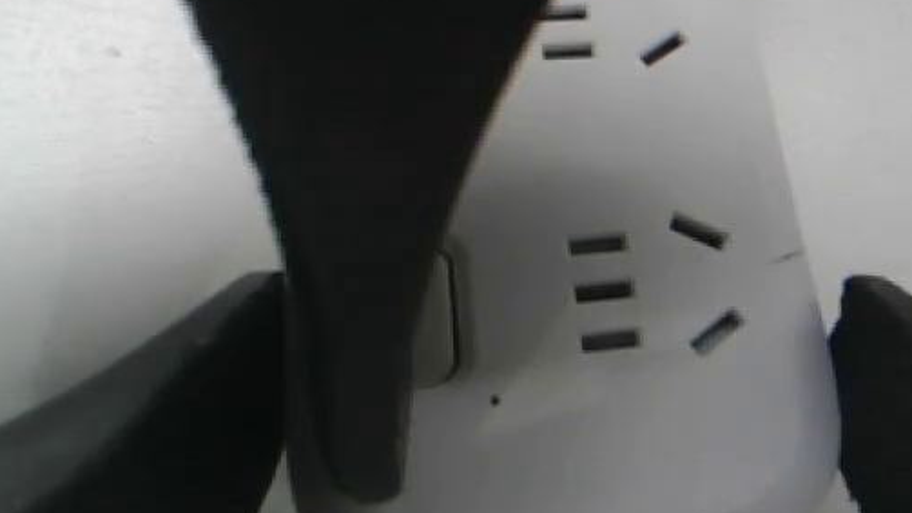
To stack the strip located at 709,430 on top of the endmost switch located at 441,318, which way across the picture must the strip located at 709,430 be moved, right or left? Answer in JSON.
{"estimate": "left"}

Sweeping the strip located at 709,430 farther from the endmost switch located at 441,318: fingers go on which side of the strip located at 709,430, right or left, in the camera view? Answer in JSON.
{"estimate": "left"}

